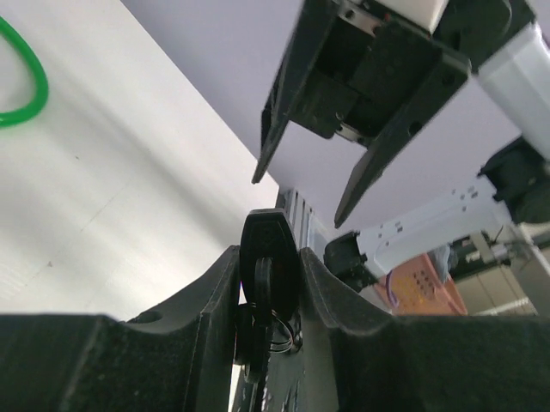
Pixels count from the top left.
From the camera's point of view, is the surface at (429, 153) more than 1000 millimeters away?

No.

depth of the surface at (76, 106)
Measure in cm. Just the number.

39.0

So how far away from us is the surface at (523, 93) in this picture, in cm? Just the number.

31.1

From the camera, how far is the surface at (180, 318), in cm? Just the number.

7.2

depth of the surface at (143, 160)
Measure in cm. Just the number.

43.9

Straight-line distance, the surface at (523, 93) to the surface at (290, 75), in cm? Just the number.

24.6

